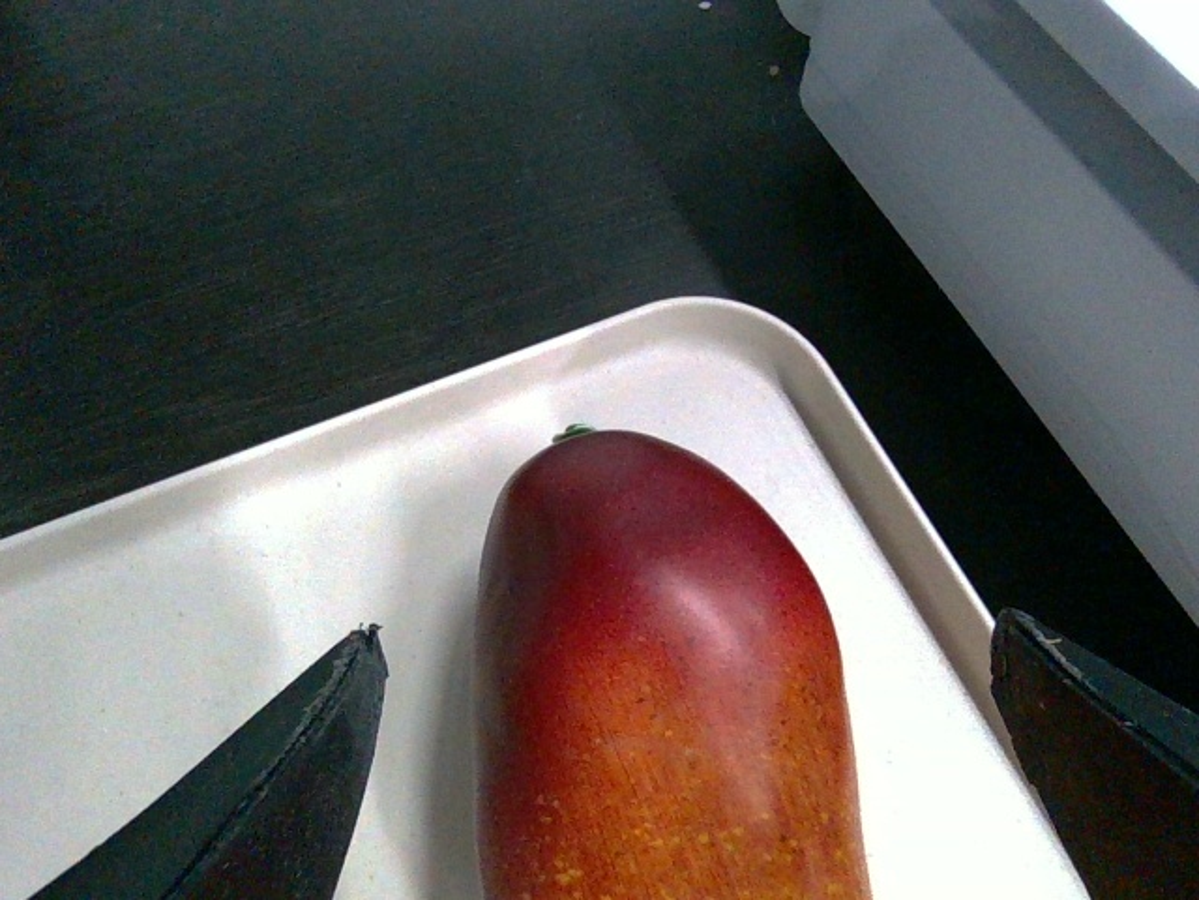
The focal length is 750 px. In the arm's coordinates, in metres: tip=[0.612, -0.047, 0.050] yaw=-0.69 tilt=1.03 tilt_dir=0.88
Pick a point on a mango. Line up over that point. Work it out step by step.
Mango: pixel (656, 675)
Going straight down, the gripper lands at: (681, 650)
Offset right in the picture ≈ -0.003 m
Offset up in the picture ≈ -0.004 m
Picture right, in the arm's axes = (cos(yaw), sin(yaw)) = (cos(-0.69), sin(-0.69)) = (0.771, -0.637)
Picture up, in the arm's axes = (-sin(yaw), cos(yaw)) = (0.637, 0.771)
Move = offset right × picture right + offset up × picture up = -0.003 × (0.771, -0.637) + (-0.004) × (0.637, 0.771) = (-0.005, -0.001) m
Target = tip + move = (0.612, -0.047) + (-0.005, -0.001) = (0.607, -0.048) m
Distance to move = √((-0.005)² + (-0.001)²) = 0.005 m
Lined up to begin with (within 0.02 m)? 0.005 < 0.02, so yes
